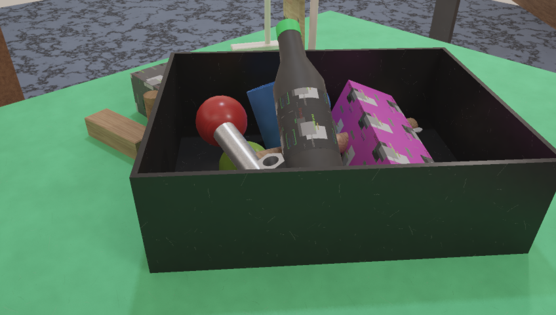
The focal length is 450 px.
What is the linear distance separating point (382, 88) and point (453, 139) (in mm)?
130

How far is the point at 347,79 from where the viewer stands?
673 mm

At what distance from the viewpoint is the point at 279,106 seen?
48.6 cm

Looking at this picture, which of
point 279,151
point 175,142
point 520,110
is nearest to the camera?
point 279,151

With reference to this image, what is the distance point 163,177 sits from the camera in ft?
1.278

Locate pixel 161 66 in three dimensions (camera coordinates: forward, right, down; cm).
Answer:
(72.5, -18.8, -14.7)

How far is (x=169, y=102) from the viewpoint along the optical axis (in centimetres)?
57.3

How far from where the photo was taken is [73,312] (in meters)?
0.414

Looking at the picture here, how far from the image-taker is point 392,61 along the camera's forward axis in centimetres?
66.3

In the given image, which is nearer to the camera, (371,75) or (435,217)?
(435,217)

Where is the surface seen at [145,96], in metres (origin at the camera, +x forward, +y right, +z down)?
(0.626, -0.185, -0.086)

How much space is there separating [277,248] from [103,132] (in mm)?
339

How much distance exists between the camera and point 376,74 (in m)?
0.673

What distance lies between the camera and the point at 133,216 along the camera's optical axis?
52.4 centimetres

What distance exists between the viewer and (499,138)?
0.517m

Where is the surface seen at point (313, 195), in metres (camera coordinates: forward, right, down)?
(0.414, 0.032, 0.035)

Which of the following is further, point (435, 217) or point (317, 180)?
point (435, 217)

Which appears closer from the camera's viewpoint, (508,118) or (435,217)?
(435,217)

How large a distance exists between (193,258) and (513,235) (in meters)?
0.330

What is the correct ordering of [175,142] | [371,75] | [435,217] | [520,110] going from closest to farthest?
[435,217]
[175,142]
[371,75]
[520,110]

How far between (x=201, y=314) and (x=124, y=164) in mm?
278

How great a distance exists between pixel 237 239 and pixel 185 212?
2.35 inches

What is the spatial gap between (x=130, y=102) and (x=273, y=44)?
13.92 inches
